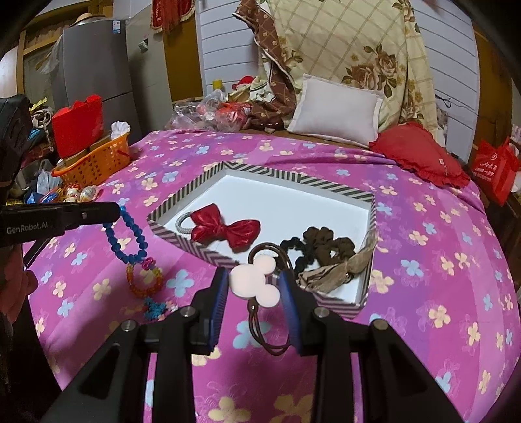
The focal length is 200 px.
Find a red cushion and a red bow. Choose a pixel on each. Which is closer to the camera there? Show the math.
Red cushion: pixel (409, 144), depth ≈ 48.8 cm
Red bow: pixel (239, 234), depth ≈ 28.2 cm
Compare the depths: 28.2 < 48.8
Closer to the camera: red bow
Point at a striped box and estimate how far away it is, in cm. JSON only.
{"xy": [348, 310], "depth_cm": 17.7}
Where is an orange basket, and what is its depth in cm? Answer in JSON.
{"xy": [107, 156], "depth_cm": 52.7}
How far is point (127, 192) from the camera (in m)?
0.441
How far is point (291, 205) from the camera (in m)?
0.352
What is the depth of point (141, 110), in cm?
147.2
